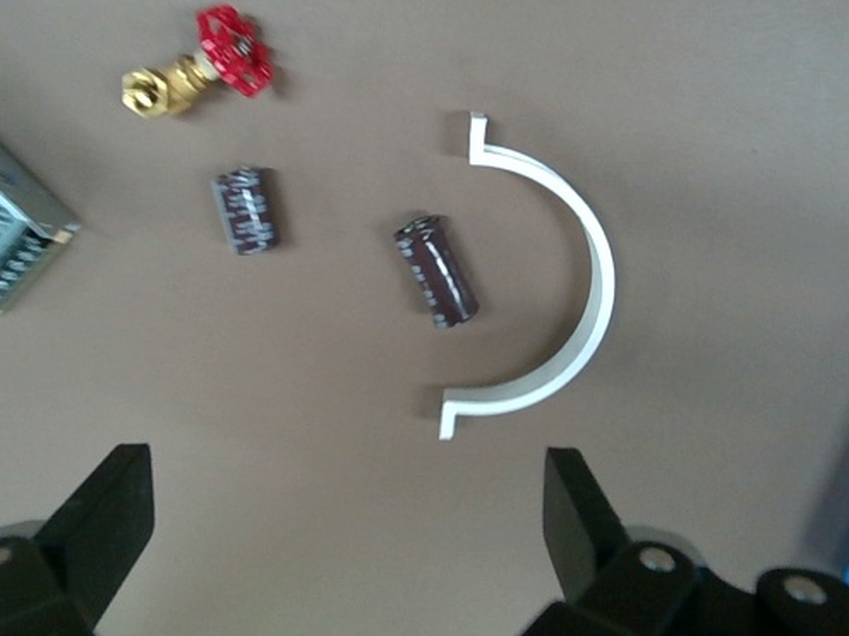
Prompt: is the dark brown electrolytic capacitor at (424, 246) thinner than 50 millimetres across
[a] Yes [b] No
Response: [a]

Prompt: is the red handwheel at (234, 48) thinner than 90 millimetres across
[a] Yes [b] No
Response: [a]

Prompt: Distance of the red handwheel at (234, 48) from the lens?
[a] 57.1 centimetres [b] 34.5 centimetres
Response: [b]

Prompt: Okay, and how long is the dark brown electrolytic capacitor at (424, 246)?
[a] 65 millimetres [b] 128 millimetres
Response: [a]

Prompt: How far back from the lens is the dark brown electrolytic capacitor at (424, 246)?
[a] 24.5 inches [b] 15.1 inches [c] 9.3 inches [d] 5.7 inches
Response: [b]

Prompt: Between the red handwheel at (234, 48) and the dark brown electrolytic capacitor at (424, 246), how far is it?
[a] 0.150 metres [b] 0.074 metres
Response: [a]

